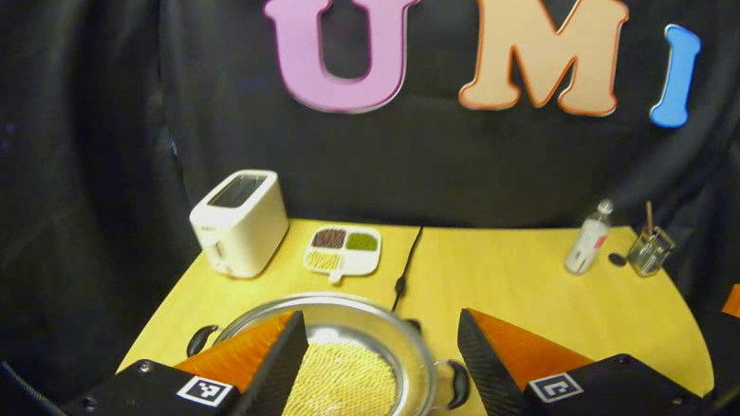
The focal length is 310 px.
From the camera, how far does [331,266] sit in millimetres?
593

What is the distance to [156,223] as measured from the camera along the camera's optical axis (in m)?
0.747

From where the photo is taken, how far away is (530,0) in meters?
0.362

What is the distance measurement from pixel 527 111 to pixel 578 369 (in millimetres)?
569

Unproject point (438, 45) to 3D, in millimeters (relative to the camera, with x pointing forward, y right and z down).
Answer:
(465, 123, -331)

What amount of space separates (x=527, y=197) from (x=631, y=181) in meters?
0.311

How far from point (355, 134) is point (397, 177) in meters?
0.140

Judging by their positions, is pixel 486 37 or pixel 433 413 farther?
pixel 486 37

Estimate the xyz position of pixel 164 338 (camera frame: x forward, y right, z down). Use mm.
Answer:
(414, -377, 281)

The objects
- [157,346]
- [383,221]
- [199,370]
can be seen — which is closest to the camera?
[199,370]

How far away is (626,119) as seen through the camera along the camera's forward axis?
467 mm

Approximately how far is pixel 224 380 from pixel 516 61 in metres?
0.605

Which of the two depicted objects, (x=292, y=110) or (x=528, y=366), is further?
(x=292, y=110)

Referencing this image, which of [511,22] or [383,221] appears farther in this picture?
[383,221]

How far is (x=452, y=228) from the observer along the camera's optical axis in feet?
2.322

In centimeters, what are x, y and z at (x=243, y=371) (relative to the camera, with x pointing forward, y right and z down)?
(8.8, -4.6, 6.8)

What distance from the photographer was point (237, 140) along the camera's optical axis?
67.1 centimetres

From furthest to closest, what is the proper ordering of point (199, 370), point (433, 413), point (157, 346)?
point (157, 346), point (433, 413), point (199, 370)

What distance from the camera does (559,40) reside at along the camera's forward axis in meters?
0.399

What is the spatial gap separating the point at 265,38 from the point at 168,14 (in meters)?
0.359

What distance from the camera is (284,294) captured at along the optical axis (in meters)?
0.538

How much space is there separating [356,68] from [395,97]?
10.0 centimetres

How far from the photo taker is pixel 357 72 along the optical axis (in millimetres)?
530
